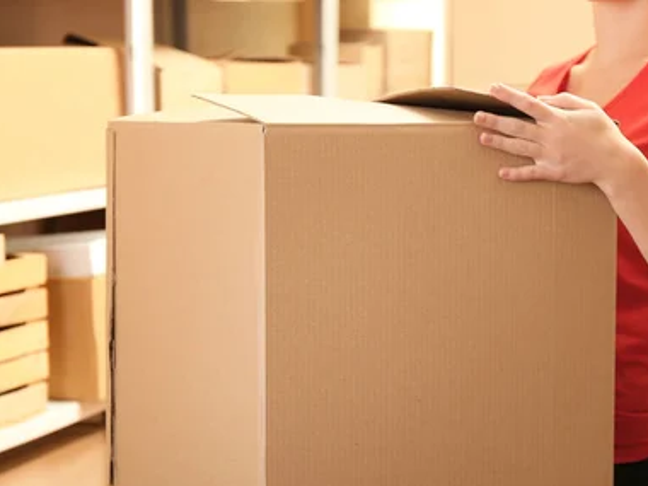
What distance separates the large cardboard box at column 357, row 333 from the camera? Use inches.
Around 91.8 in
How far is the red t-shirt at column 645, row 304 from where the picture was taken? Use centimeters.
Around 279.3 cm
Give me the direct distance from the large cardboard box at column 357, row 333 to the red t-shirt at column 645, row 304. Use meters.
Around 0.590 m
